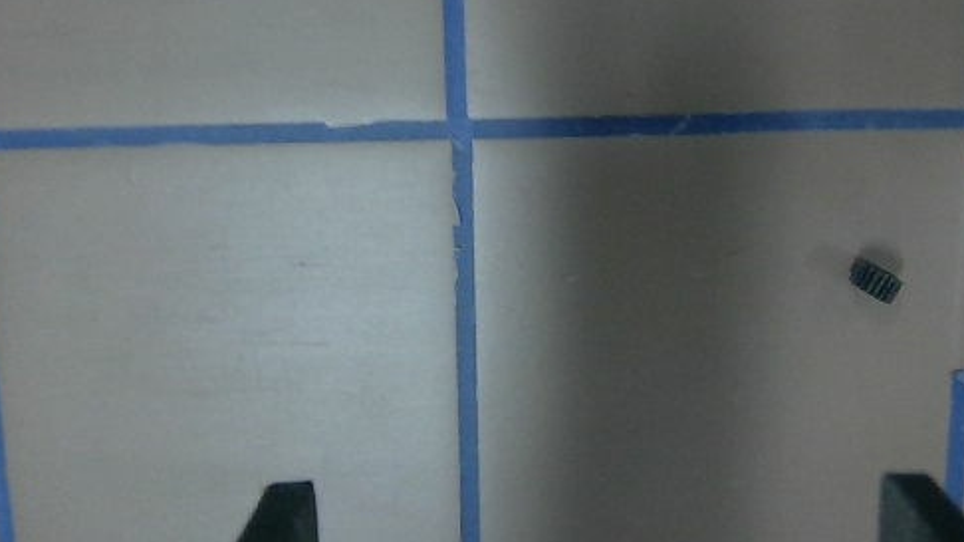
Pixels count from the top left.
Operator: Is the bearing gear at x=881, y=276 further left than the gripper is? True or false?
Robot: False.
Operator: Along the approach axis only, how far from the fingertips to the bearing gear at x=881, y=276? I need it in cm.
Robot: 24 cm.
